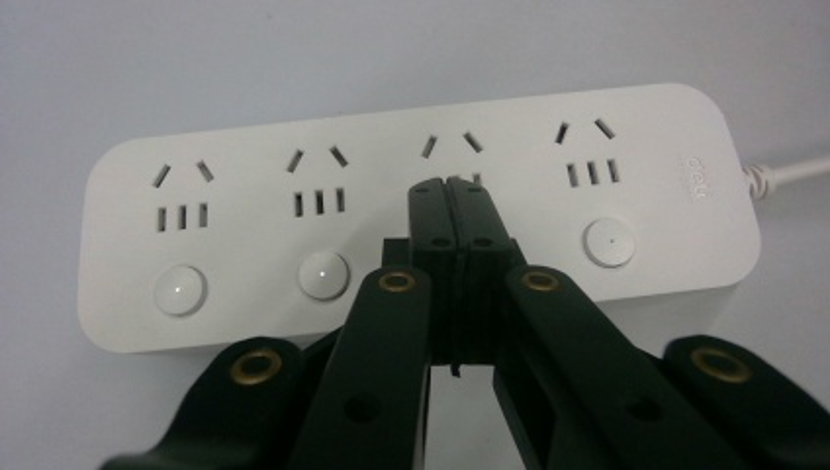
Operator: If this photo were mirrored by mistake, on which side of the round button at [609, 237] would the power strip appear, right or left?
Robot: Right
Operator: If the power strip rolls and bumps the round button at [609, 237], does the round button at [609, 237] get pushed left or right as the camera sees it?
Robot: Right
